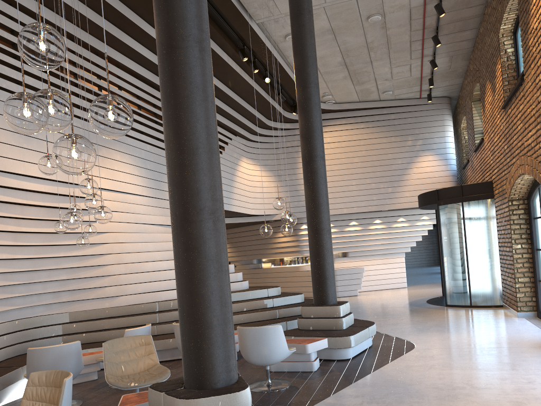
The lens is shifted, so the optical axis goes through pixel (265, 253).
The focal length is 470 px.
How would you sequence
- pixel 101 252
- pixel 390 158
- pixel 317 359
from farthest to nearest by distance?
pixel 390 158 → pixel 101 252 → pixel 317 359

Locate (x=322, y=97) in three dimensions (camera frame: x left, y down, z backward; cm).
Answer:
(-171, -467, -1398)

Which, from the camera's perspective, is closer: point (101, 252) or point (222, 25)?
point (101, 252)

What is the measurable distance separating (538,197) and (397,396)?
5.36m

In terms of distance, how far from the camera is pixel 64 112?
184 cm

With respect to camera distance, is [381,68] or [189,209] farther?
[381,68]

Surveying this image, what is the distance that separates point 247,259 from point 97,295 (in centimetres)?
1038

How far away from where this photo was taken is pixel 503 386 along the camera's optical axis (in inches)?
190

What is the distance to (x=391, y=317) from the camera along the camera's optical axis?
33.0 feet

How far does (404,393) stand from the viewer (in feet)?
16.0

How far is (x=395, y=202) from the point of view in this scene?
15.0m

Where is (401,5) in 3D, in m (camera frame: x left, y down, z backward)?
(-2.63, -4.78, -8.96)

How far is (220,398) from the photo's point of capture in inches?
115

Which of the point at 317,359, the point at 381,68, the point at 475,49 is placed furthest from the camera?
the point at 381,68

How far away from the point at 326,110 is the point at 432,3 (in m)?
5.77

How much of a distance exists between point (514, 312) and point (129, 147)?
26.0ft

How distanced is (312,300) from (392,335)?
7.09ft

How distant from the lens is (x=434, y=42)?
33.2ft

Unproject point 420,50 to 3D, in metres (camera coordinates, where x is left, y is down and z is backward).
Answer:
(-3.72, -4.86, -11.15)

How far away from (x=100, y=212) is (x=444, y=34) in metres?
9.40

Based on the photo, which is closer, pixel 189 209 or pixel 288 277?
pixel 189 209

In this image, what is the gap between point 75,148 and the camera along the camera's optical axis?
1826 millimetres

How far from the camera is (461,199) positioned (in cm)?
1051
